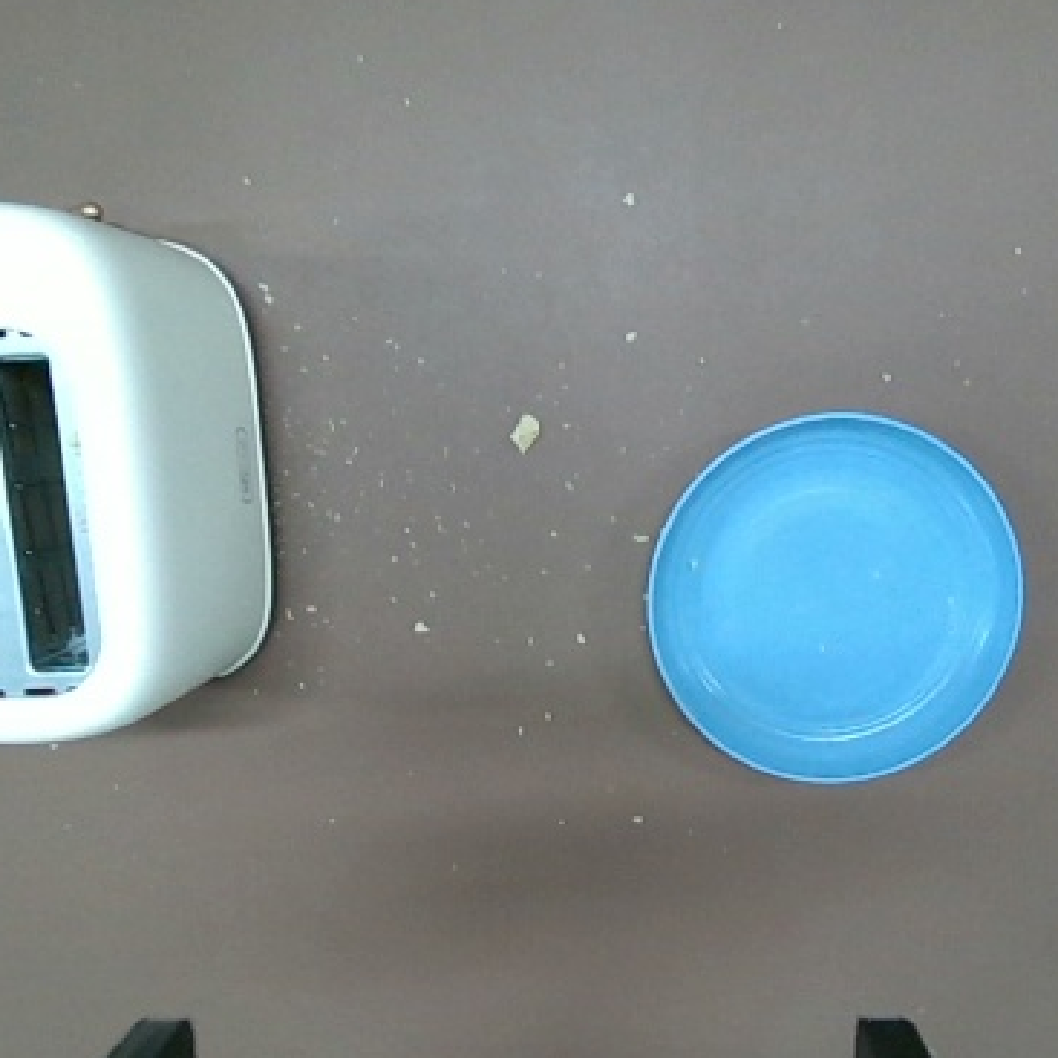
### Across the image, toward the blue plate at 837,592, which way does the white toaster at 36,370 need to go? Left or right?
Right.

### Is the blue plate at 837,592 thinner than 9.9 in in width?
Yep.

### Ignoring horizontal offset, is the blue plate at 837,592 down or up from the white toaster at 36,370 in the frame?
Down.

